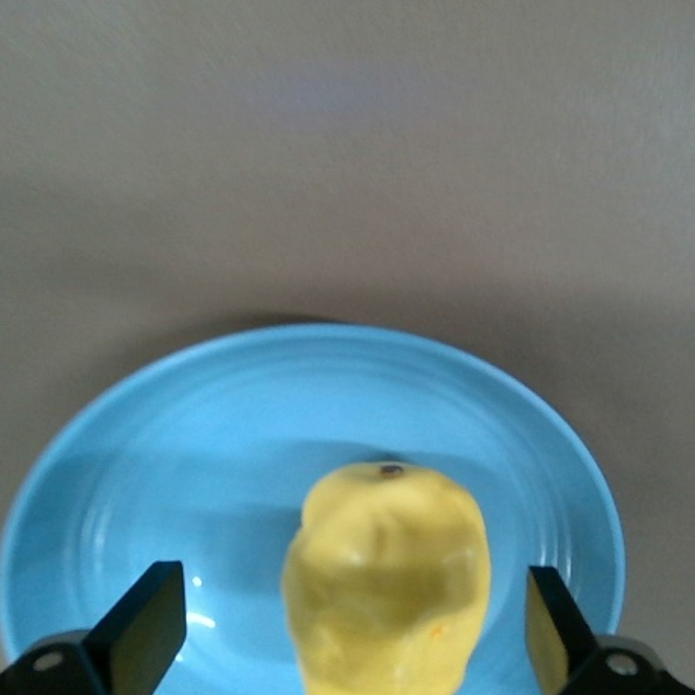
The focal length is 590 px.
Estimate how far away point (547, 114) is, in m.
0.169
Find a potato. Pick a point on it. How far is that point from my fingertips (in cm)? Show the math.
Where the fingertips would meet: pixel (360, 579), depth: about 16.4 cm
Potato: pixel (388, 583), depth: about 15.3 cm
Ahead = object depth - fingertip depth = 15.3 - 16.4 = -1.1 cm
Right of the fingertips: about 0.8 cm
Down from the fingertips: about -0.3 cm
Distance = sqrt(ahead^2 + right^2 + down^2) = sqrt((-1.1)^2 + 0.8^2 + (-0.3)^2) = 1.4 cm
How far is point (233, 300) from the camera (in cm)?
17.7
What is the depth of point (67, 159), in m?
0.160
